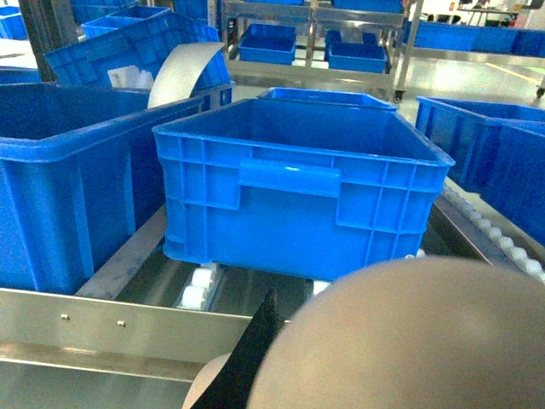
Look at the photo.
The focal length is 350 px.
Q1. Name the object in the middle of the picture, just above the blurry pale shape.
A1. It is a blue plastic bin.

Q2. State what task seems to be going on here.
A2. Handling or sorting bins

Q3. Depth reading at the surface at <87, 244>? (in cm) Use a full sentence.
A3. The scene depth at the surface at <87, 244> is 35.2 centimetres.

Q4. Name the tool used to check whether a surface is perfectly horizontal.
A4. A spirit level

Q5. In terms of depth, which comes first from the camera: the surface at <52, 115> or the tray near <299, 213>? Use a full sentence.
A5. Measured from the camera, the closer of the surface at <52, 115> and the tray near <299, 213> is the tray near <299, 213>.

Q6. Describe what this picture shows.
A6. Several blue plastic bins sit on and around a metal frame with rollers, with a large blurry pale rounded shape in the foreground.

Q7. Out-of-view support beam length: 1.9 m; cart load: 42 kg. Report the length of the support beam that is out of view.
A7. The support beam is 1.9 m long.

